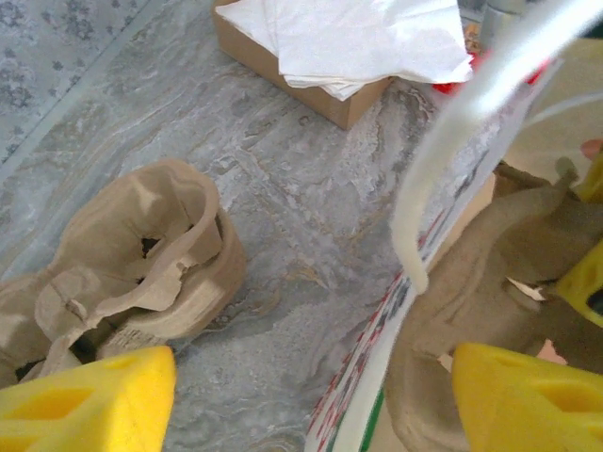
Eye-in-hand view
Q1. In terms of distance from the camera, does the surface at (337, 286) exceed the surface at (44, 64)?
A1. no

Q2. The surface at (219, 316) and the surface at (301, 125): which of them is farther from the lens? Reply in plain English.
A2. The surface at (301, 125) is farther.

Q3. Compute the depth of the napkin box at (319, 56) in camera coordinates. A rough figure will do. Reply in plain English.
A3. That's 15 inches.

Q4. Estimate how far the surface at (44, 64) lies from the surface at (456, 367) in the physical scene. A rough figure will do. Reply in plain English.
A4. ~21 inches

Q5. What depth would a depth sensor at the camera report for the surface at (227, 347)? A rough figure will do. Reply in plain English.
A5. I'd say 14 inches.

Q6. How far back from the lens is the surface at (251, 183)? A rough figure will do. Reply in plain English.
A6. I'd estimate 16 inches.

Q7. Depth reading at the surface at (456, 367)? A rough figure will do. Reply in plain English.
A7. It's roughly 4 inches from the lens.

